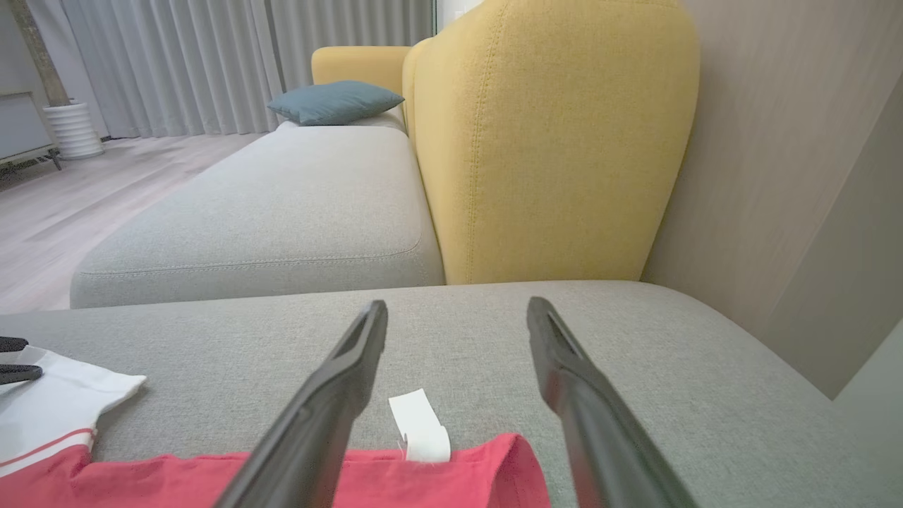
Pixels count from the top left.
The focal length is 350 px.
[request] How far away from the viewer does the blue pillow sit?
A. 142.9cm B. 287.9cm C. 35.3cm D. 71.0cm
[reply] A
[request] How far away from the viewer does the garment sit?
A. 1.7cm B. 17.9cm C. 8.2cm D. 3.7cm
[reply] B
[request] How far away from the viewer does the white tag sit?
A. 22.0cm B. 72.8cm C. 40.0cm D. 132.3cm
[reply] A
